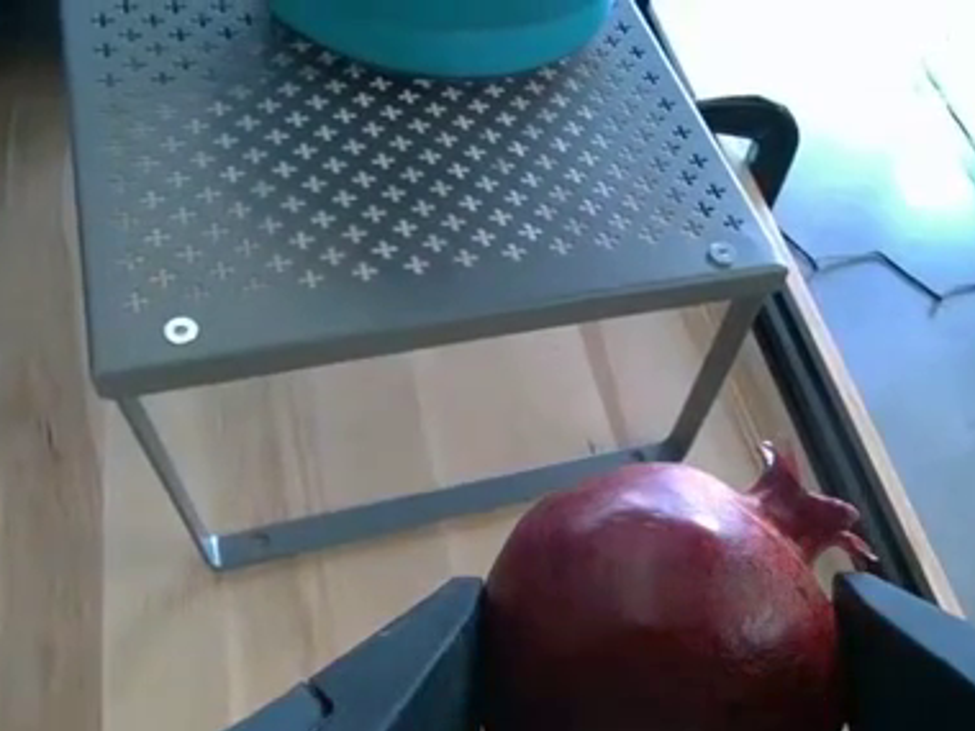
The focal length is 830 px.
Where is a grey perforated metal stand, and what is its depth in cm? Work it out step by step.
Position in the image: (347, 214)
Edges: (89, 289), (764, 235)
Size in the image = sqrt((764 - 89)^2 + (289 - 235)^2) = 677 px
Physical size: about 21.3 cm
Depth = focal length * physical size / size in the image = 830 * 21.3 / 677 = 26.1 cm
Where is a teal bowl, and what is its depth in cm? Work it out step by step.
Position in the image: (414, 37)
Edges: (306, 38), (593, 38)
Size in the image = 593 - 306 = 287 px
Physical size: about 10.3 cm
Depth = focal length * physical size / size in the image = 830 * 10.3 / 287 = 29.8 cm
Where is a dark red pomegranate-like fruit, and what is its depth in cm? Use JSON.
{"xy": [660, 639], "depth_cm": 8.8}
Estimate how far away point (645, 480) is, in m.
0.10
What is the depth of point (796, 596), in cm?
9.4
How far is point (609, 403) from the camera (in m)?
0.41
